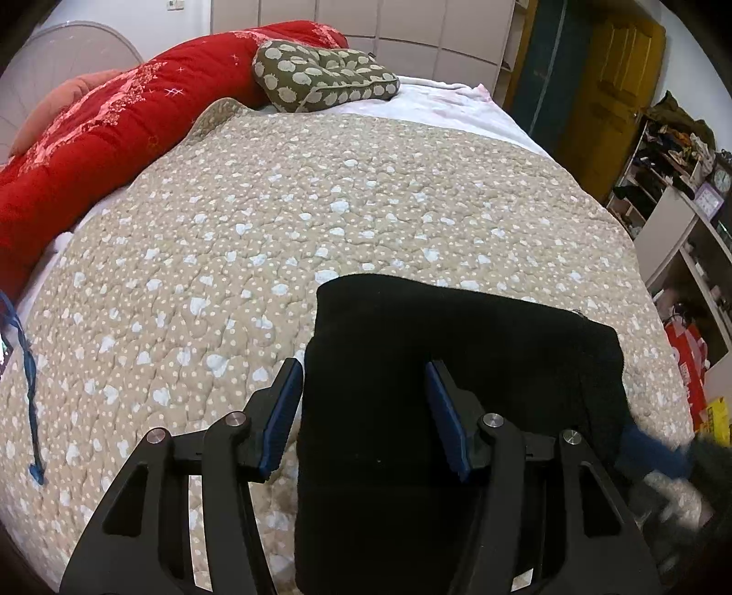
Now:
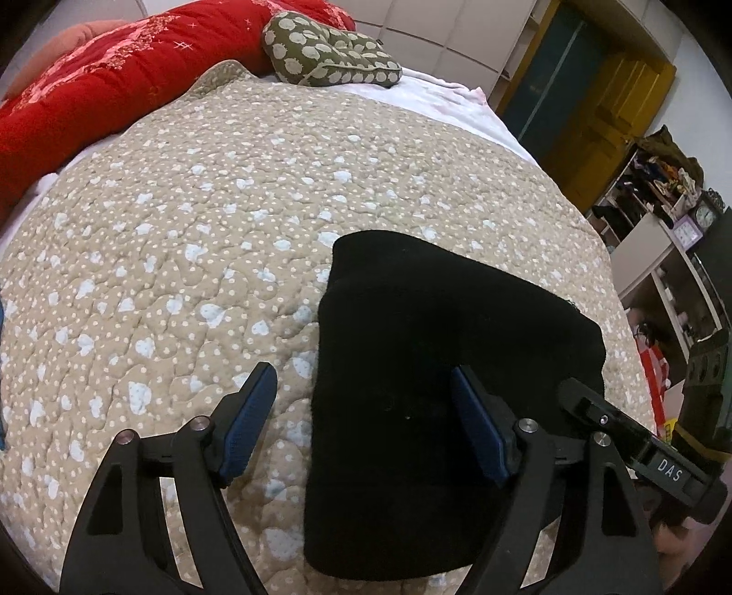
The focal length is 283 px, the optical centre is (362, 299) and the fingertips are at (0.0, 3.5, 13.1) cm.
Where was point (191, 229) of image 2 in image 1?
[196, 282]
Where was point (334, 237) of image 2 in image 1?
[329, 275]
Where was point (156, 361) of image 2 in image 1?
[171, 408]
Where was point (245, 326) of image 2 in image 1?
[247, 373]
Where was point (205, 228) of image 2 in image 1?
[208, 279]
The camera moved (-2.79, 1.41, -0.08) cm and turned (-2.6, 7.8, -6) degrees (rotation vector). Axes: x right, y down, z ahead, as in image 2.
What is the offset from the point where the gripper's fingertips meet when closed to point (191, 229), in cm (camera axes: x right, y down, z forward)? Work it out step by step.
Match in image 1: (196, 282)
Lens distortion: noticeable, but triangulation still works here
Without the rotation = (196, 282) rotated by (2.6, -7.8, 6) degrees = (142, 246)
Parallax in x = 142 − 191 = -49 px
Pixels from centre = 142 − 362 = -220 px
Depth = (focal length × move right − pixels from centre × move ahead) ÷ parallax = (283 × (-2.79) − (-220) × (-0.08)) ÷ (-49) = (-789.57 − 17.6) ÷ (-49) = -807.17 ÷ (-49) = 16.5 cm
Right of the camera ≈ -11.7 cm
Down from the camera ≈ -4.8 cm
From the fingertips = (right, down, depth) − fingertips = (-11.7, -4.8, 16.5) − (0.0, 3.5, 13.1) = (-11.7, -8.3, 3.4) cm
Between the fingers? no
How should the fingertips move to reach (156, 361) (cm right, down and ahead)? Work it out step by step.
Match in image 1: (171, 408)
Lens distortion: too large to triangulate
Estimated depth ≈ 11.8 cm
Right of the camera ≈ -10.9 cm
Down from the camera ≈ 3.3 cm
From the fingertips = (right, down, depth) − fingertips = (-10.9, 3.3, 11.8) − (0.0, 3.5, 13.1) = (-10.9, -0.2, -1.3) cm
Between the fingers? no
